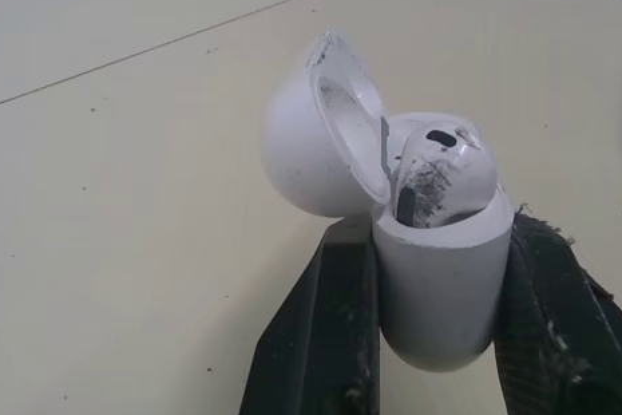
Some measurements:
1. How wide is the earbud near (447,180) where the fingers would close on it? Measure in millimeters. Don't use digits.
Fourteen millimetres.
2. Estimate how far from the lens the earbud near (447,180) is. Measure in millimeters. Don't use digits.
Seventy-one millimetres.
